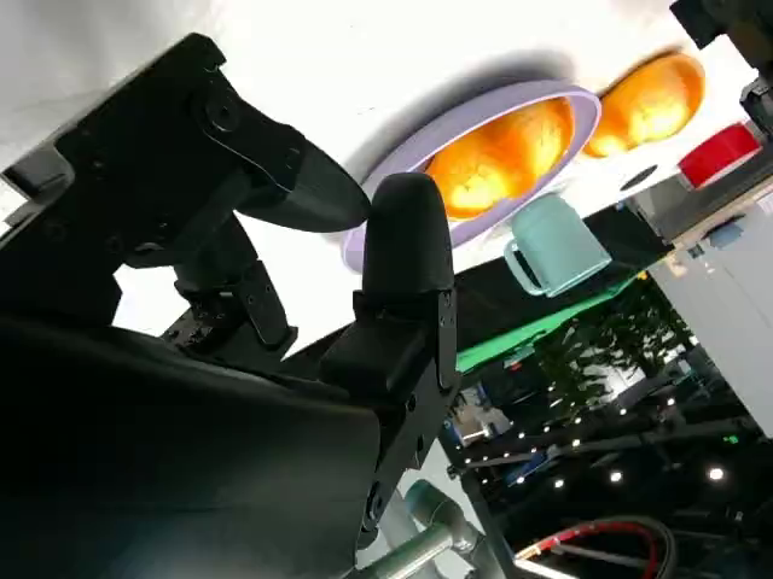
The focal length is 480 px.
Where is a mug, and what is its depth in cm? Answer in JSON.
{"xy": [550, 247], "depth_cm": 49.8}
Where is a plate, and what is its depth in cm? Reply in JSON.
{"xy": [400, 156], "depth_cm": 25.0}
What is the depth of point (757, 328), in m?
2.249
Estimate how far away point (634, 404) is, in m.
3.473
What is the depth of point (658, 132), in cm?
34.5
